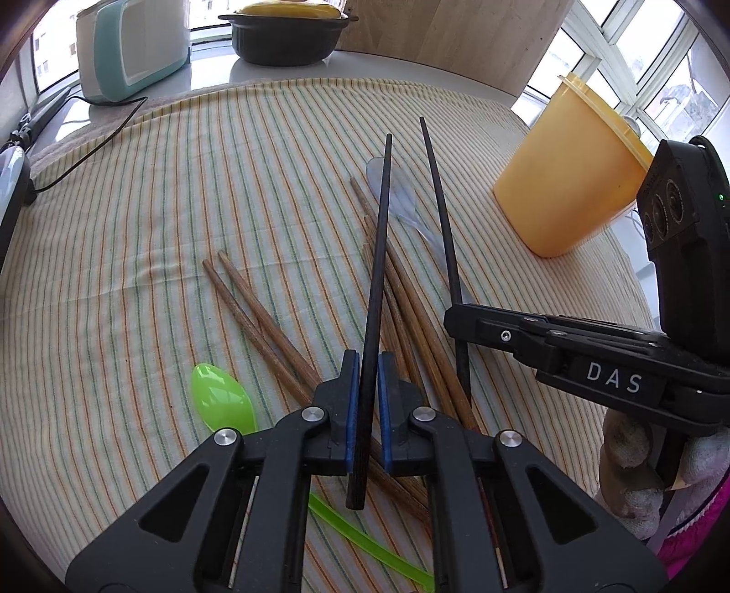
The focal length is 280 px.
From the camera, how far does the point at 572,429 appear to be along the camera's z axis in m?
0.15

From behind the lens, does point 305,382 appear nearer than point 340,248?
Yes

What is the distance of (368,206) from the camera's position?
7.09 inches

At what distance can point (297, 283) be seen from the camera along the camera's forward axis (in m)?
0.14

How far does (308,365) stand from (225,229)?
0.09m

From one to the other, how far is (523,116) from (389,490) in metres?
0.70

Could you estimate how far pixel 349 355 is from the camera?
11.2 cm

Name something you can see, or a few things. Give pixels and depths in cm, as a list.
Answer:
- striped bench (137,256): 12.0 cm
- yellow container (570,183): 15.6 cm
- green spoon (219,402): 10.1 cm

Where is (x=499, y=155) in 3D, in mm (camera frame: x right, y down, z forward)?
(163, -162, 287)

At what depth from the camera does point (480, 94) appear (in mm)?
434

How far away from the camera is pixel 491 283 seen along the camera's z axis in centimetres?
18.5

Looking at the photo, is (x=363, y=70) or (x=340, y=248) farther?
(x=363, y=70)

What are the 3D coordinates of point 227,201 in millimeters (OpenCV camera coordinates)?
(-85, -54, 153)

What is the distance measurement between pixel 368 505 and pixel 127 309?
6.06 inches

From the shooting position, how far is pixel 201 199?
14.8 cm

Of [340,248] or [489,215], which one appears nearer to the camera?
[340,248]

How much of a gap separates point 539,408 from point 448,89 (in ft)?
1.58

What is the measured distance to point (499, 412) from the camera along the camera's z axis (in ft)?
0.47
